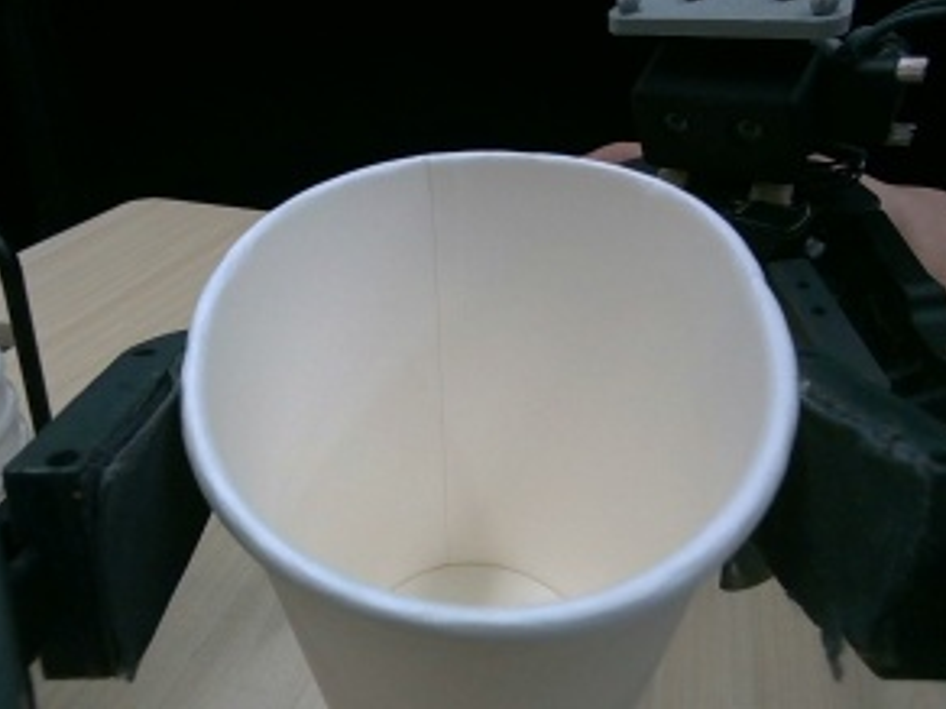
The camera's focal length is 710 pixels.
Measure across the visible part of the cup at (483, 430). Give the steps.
Actual size ≈ 6.3 cm
Opposite edges: (183, 430), (792, 430)
Size in the image = 792 - 183 = 609 px
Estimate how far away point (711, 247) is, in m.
0.09
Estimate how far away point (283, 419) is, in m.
0.10
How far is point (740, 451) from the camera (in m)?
0.08
